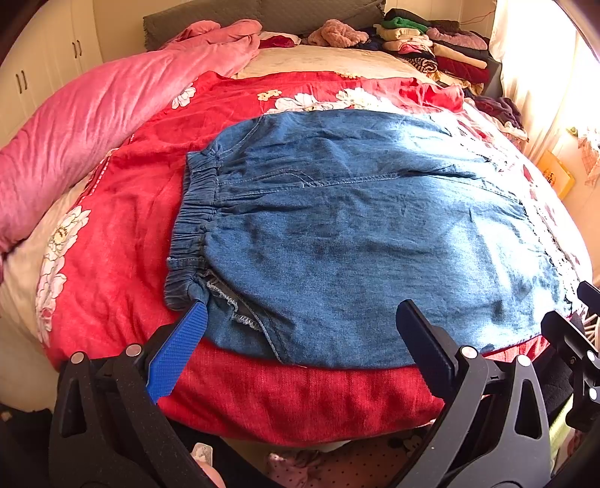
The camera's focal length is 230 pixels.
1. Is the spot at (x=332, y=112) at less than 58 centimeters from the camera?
yes
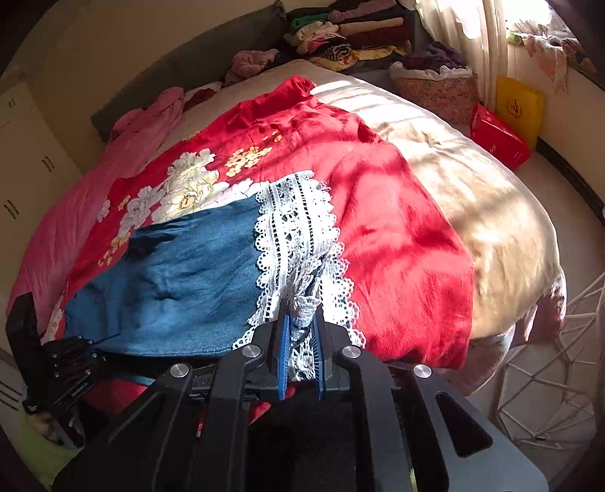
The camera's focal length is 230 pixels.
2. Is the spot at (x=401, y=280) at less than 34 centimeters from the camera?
yes
